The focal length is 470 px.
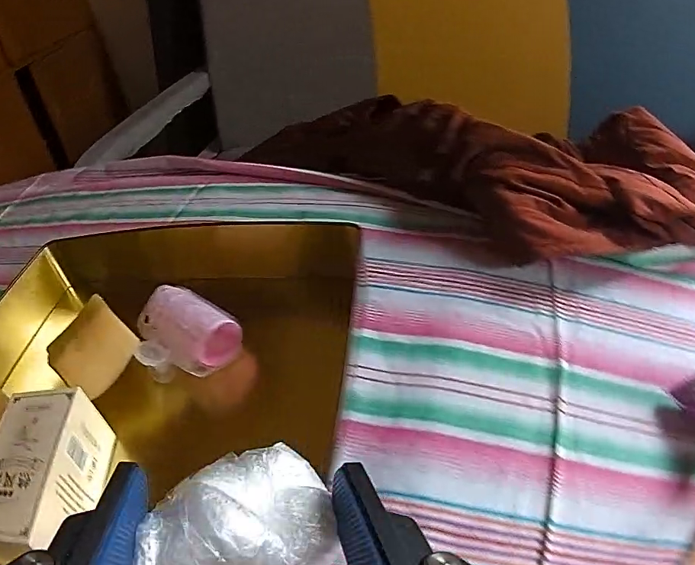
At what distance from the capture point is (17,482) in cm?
17.0

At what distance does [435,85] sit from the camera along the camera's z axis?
0.851 metres

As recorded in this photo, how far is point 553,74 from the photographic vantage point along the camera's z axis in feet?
2.526

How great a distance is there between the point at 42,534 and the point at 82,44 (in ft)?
4.714

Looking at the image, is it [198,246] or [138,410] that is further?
[198,246]

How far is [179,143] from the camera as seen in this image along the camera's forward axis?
3.528ft

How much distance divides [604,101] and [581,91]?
0.050 metres

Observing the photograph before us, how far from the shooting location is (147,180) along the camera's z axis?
527 mm

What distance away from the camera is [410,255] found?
1.213 ft

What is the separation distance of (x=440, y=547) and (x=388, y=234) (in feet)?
0.832

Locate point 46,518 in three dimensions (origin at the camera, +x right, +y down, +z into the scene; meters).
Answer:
(-0.135, 0.108, 0.163)

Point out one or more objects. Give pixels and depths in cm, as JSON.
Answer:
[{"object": "brown cloth", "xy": [515, 172], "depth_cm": 35.3}, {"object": "striped tablecloth", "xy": [515, 365], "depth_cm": 28.4}, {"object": "white box", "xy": [42, 470], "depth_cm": 17.7}, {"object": "pink cup", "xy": [191, 334], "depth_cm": 27.8}, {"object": "tan block", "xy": [91, 340], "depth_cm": 25.6}, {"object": "tray", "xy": [325, 257], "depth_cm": 32.8}]

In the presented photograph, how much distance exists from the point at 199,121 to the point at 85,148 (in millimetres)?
459

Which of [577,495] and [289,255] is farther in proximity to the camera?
[289,255]

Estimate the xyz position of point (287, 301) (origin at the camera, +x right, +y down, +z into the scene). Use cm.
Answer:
(-4.3, 1.4, 33.7)

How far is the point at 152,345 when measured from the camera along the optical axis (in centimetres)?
28.4

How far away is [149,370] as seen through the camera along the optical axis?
0.912ft

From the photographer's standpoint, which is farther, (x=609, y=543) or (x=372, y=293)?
(x=372, y=293)
